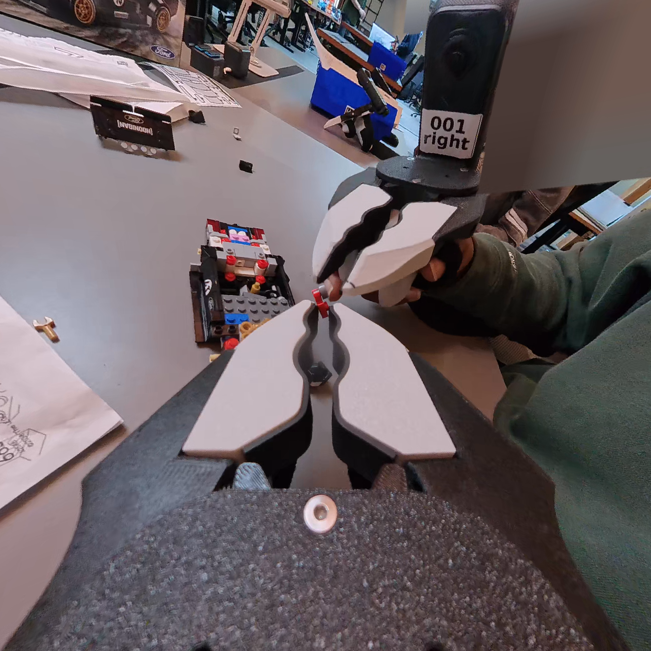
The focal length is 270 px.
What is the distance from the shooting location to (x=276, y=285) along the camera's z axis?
0.733ft

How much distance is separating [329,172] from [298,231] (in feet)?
0.73

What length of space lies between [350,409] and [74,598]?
0.193ft

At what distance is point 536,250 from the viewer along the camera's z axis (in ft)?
8.04

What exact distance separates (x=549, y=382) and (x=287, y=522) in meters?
0.29

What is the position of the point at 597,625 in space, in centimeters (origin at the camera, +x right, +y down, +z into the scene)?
(4.1, 4.5, 4.1)

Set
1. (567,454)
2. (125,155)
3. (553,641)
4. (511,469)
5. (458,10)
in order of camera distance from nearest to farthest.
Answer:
(553,641)
(511,469)
(458,10)
(567,454)
(125,155)

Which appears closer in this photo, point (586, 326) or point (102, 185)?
point (102, 185)

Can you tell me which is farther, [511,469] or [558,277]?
[558,277]

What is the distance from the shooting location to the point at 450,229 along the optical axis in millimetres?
148

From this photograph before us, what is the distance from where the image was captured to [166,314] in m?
0.18

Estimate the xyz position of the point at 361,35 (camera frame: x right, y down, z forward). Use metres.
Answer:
(0.334, -2.677, 2.523)

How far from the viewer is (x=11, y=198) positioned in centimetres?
18.3

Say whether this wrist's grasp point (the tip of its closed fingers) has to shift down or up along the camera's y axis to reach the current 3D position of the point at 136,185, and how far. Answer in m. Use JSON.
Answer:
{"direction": "up", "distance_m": 0.115}

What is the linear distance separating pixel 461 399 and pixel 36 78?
0.41m

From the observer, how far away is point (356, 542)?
4.6cm

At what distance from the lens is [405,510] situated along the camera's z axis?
5.0 centimetres

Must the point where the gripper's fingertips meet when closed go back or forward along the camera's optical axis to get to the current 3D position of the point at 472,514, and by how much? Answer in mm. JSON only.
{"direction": "back", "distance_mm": 90}

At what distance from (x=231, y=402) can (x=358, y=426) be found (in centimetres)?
3.5

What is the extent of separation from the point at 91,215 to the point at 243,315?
145 millimetres

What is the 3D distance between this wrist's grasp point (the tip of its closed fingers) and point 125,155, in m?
0.27

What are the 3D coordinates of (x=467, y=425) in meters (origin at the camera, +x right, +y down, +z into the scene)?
(0.036, 0.026, 0.070)

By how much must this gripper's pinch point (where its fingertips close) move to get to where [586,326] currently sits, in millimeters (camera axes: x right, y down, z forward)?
(293, 10, 162)

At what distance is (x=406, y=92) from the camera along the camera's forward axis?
3.49 m

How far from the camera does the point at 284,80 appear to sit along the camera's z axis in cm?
97.2

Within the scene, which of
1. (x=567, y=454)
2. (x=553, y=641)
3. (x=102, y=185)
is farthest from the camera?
(x=102, y=185)

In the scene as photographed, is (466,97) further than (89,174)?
No
